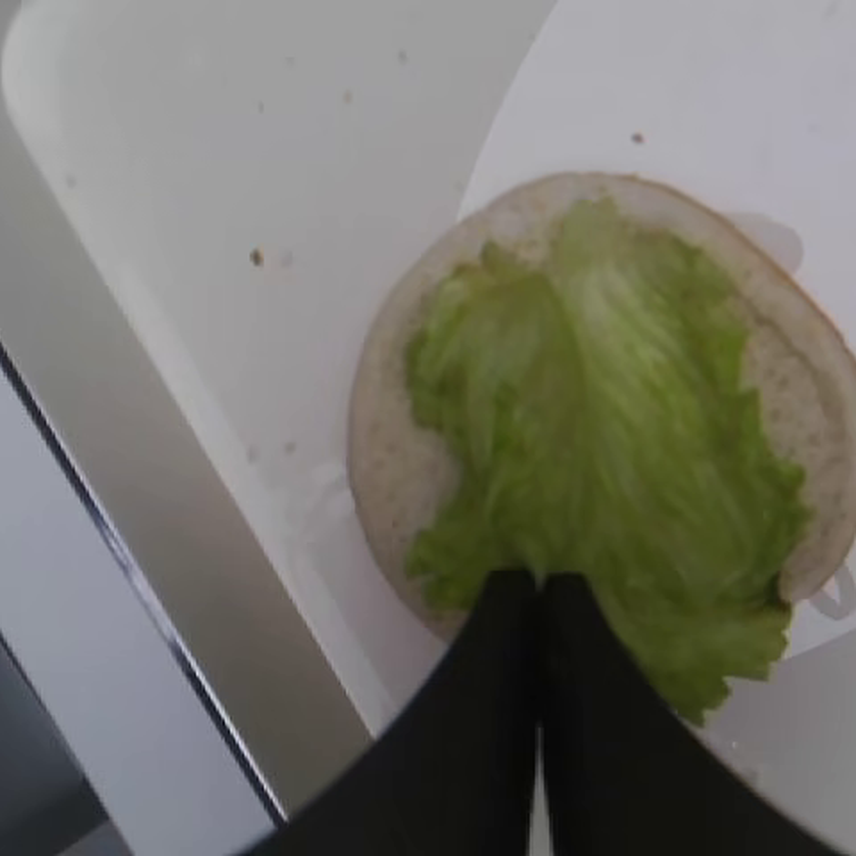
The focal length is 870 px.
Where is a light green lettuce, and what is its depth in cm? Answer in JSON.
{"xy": [576, 378], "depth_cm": 13.0}
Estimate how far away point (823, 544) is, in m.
0.145
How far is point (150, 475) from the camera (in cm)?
16.7
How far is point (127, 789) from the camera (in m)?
0.200
